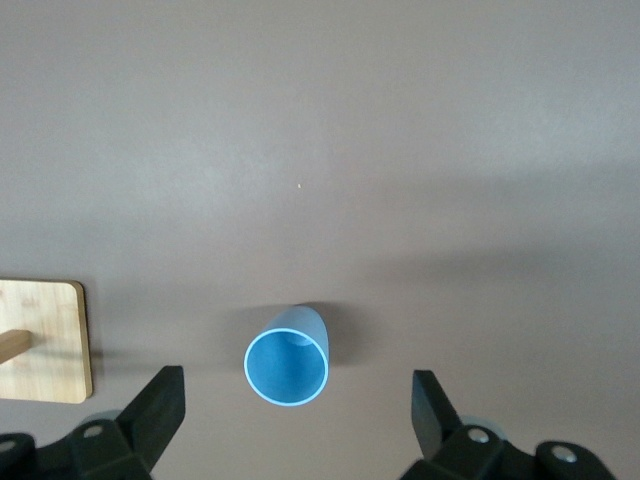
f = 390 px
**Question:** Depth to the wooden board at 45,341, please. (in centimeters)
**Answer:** It's about 48.3 centimeters away.

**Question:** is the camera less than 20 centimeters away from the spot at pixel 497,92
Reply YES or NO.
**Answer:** NO.

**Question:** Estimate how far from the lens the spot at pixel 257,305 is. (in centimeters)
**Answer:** About 46.4 centimeters.

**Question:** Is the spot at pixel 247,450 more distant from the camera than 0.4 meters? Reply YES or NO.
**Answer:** YES.

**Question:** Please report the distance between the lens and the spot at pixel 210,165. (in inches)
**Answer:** 17.3 inches, roughly.

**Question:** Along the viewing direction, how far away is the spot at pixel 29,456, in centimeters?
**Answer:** The camera is 10.1 centimeters from the spot at pixel 29,456.

